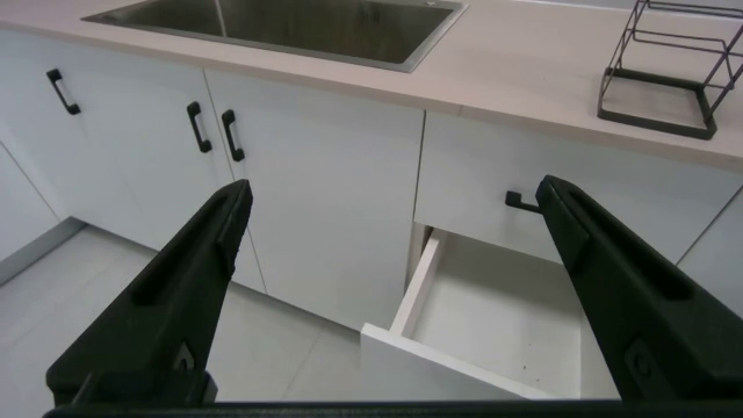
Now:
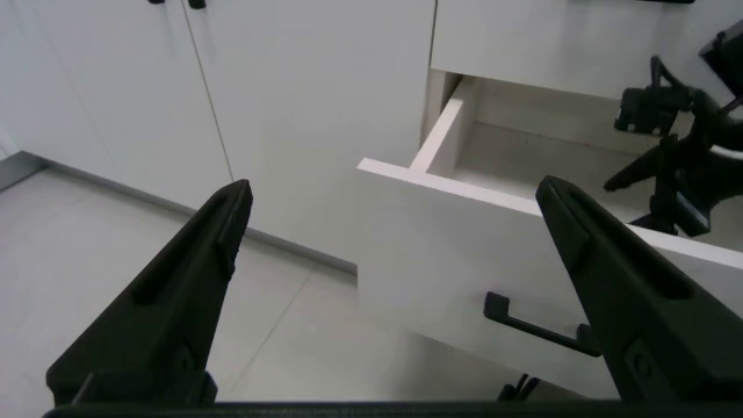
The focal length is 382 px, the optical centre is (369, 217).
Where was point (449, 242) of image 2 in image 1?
[419, 387]
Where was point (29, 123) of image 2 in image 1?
[80, 199]
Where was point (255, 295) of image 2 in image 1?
[275, 351]
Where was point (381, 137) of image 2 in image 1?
[377, 256]
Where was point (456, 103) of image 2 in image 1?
[434, 243]
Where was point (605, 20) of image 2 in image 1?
[531, 219]
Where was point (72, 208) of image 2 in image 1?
[114, 266]
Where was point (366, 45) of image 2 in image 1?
[366, 203]
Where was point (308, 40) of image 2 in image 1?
[323, 191]
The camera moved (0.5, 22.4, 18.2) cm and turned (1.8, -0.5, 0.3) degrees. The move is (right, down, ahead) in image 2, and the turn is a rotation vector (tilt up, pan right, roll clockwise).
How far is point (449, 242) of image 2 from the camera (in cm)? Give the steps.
In image 1: (419, 387)
Lens distortion: small
Without the rotation = (419, 387) rotated by (-1.8, 0.5, -0.3) degrees = (424, 402)
Parallax in y = 402 - 242 = 160 px
Pixels from centre = 402 - 217 = 185 px
Depth = (focal length × move down - pixels from centre × move ahead) / parallax = (382 × 22.4 - 185 × 18.2) / 160 = (8556.8 - 3367) / 160 = 5189.8 / 160 = 32.4 cm
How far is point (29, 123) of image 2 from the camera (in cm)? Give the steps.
In image 1: (80, 199)
Lens distortion: small
Without the rotation = (80, 199) rotated by (-1.8, 0.5, -0.3) degrees = (85, 213)
Parallax in y = 213 - 123 = 90 px
Pixels from centre = 213 - 217 = -4 px
Depth = (focal length × move down - pixels from centre × move ahead) / parallax = (382 × 22.4 - (-4) × 18.2) / 90 = (8556.8 - (-72.8)) / 90 = 8629.6 / 90 = 95.9 cm
